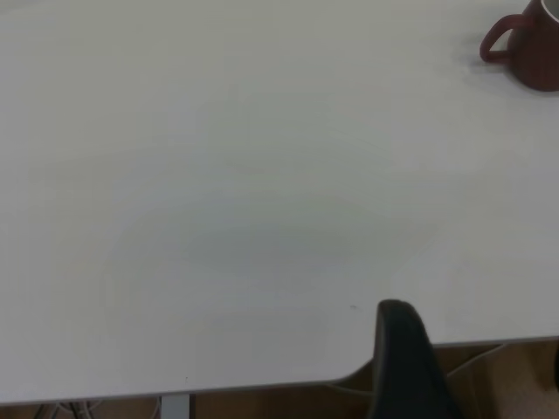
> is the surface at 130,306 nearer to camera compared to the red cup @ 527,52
Yes
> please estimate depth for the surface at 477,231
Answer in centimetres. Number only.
47.3
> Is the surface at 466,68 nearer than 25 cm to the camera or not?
No
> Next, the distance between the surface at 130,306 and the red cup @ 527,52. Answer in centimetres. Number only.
44.3
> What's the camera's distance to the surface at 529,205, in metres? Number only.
0.484
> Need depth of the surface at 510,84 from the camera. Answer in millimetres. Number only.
544
